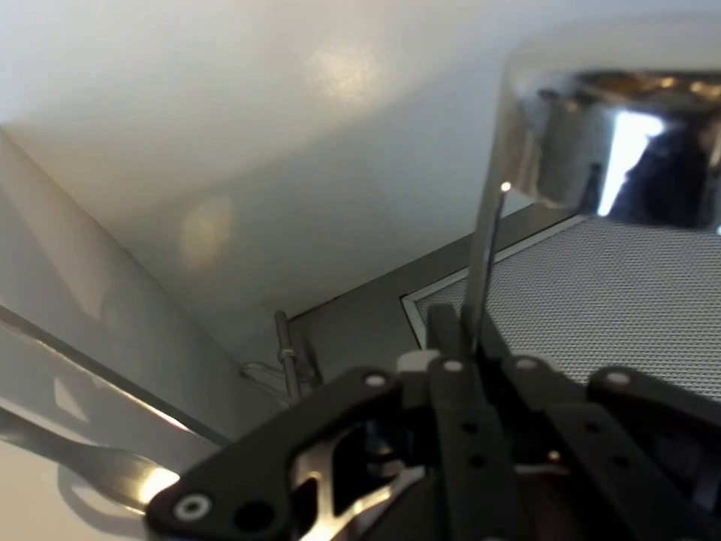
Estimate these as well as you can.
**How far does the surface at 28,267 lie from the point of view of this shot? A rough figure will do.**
Close to 30 cm.

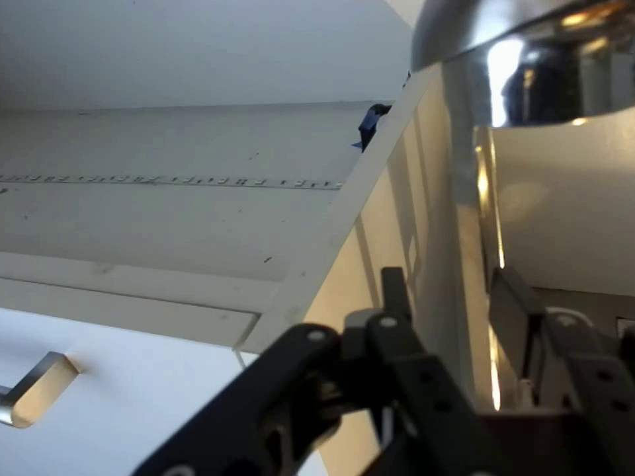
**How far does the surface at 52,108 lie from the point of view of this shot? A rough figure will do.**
Close to 62 cm.

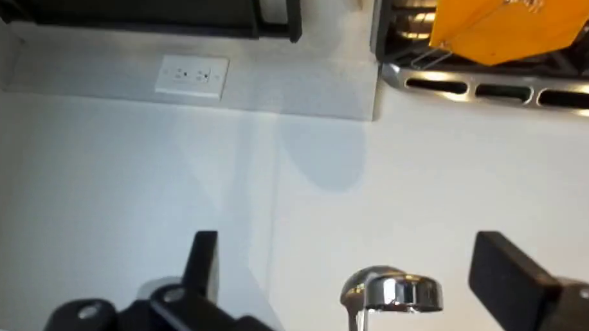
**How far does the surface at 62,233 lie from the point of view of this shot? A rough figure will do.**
Close to 78 cm.

